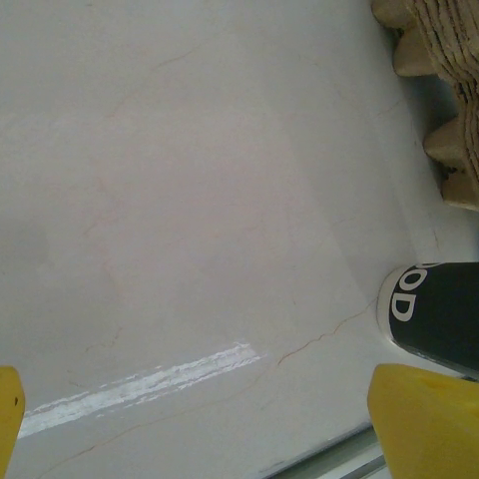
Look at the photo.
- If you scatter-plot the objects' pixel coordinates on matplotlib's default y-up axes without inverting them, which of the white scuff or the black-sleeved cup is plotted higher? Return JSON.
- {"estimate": "the white scuff"}
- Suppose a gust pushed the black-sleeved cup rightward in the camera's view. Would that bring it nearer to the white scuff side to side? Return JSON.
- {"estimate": "no"}
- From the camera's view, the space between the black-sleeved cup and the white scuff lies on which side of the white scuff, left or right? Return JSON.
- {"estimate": "right"}
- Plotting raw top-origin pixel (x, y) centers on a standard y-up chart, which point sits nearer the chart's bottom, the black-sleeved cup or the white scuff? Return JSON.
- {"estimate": "the black-sleeved cup"}
